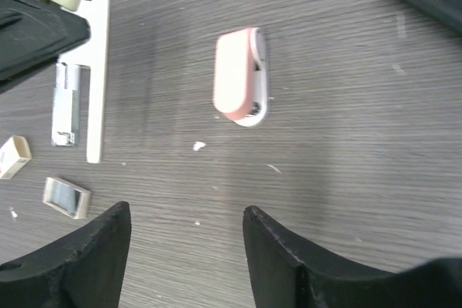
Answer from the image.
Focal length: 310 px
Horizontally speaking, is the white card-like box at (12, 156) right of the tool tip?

no

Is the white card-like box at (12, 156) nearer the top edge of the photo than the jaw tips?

yes

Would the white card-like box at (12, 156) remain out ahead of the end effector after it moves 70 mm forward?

yes

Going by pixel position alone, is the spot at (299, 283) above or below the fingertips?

below

